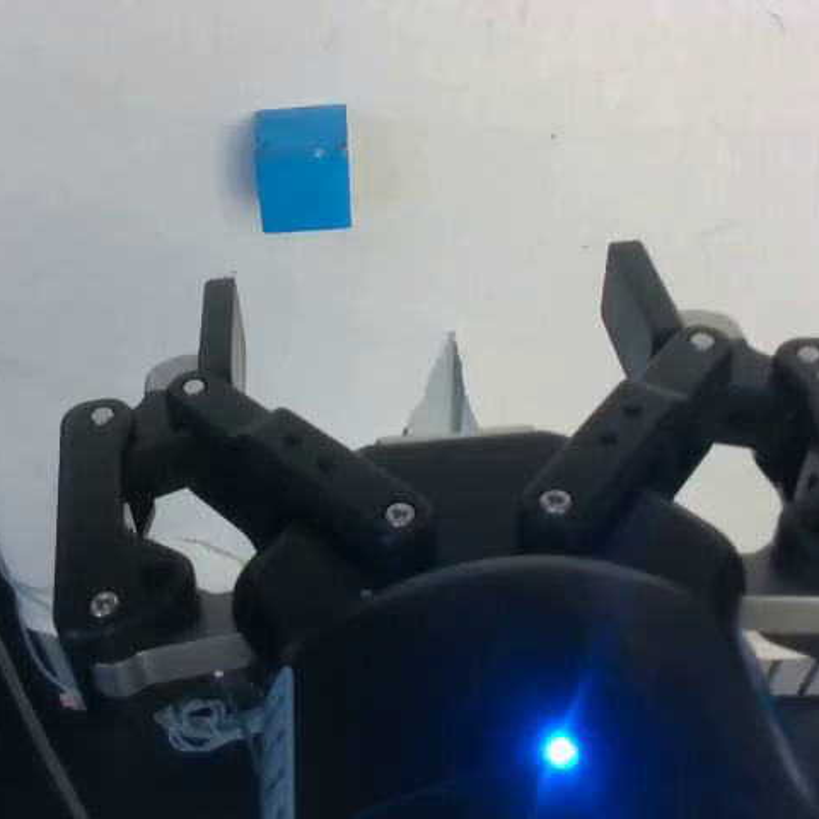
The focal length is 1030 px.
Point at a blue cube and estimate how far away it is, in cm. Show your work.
Position in the image: (301, 144)
Endpoints: (298, 108), (306, 229)
Size in pixels = √((306 - 298)² + (229 - 108)²) = 121 px
Physical size ≈ 6.5 cm
Distance from the camera = focal length × physical size / size in pixels = 1030 × 6.5 / 121 = 55.3 cm
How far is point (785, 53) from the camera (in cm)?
55.2
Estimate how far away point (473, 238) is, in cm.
64.1
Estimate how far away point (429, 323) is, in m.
0.692
